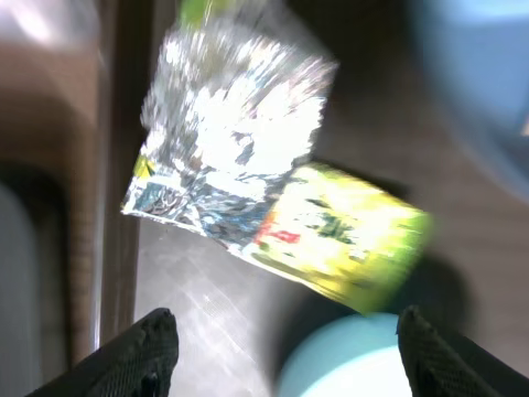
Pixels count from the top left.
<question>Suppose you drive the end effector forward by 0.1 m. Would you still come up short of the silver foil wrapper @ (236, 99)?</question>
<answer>No.</answer>
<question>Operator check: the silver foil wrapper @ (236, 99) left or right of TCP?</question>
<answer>Left!</answer>
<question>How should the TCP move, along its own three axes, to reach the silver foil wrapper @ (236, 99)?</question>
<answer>Left 0.017 m, then up 0.047 m, then forward 0.064 m.</answer>
